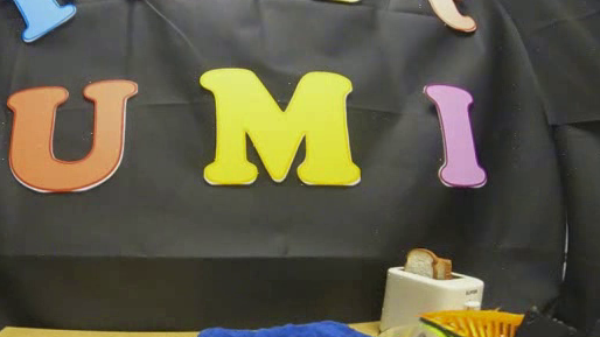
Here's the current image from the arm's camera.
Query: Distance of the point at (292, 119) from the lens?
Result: 79.4 centimeters
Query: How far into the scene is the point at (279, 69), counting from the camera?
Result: 82.7 centimeters
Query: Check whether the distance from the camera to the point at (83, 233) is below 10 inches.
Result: No
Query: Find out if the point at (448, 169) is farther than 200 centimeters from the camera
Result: No
